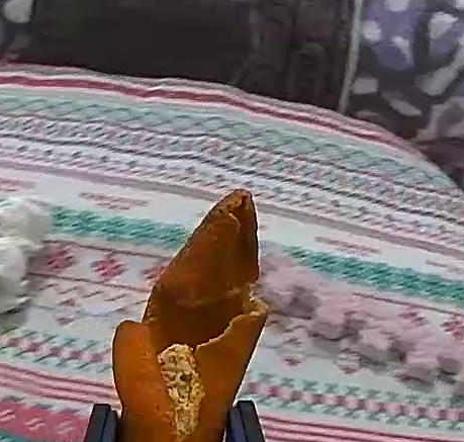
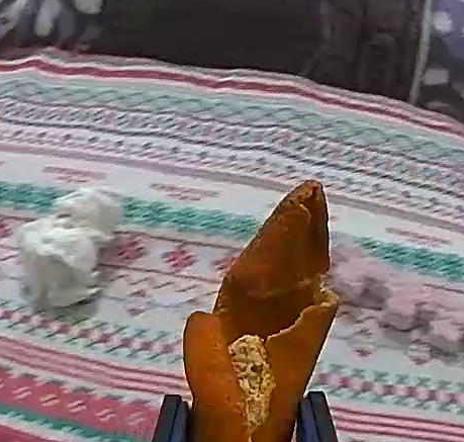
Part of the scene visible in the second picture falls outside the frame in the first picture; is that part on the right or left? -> left
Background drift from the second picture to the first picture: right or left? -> left
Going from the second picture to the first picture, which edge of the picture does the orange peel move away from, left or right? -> right
